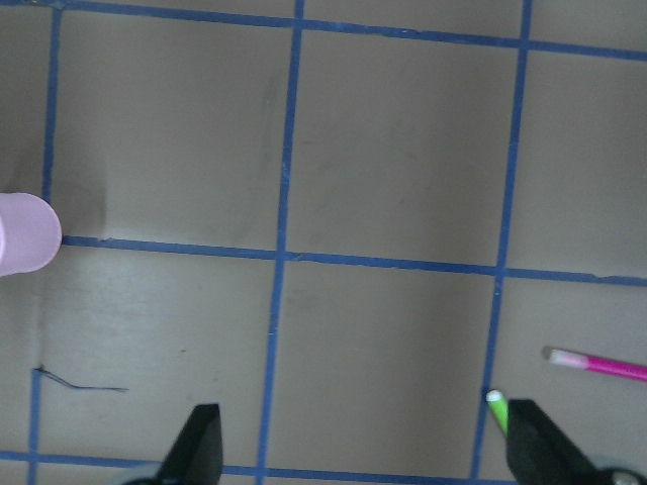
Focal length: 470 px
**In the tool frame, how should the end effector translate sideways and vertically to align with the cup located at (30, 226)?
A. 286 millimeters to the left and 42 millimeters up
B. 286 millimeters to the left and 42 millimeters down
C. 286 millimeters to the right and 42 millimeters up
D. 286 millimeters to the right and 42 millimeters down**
A

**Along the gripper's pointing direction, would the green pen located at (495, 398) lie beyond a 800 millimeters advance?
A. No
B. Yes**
A

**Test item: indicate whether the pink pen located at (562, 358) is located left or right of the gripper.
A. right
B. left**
A

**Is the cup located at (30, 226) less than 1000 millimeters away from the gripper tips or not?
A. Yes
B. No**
A

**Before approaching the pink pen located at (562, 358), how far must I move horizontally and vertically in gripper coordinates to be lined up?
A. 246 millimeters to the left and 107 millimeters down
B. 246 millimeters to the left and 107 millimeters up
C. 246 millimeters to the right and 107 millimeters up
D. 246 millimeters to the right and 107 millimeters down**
D

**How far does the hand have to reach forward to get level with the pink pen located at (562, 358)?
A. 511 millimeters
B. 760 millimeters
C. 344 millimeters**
C

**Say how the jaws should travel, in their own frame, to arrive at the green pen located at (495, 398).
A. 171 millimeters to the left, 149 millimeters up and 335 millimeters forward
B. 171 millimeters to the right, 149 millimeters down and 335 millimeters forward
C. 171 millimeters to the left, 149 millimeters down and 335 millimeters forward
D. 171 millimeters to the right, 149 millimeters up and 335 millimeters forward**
B

